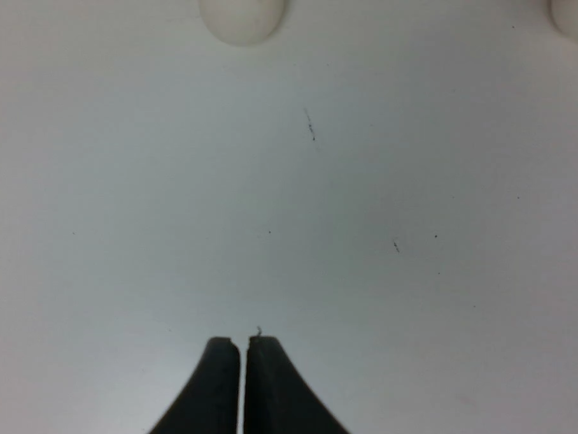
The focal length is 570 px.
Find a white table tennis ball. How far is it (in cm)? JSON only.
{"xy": [241, 21], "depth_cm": 26.9}
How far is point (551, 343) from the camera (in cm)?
26.6
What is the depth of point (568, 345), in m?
0.266
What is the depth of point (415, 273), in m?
0.273
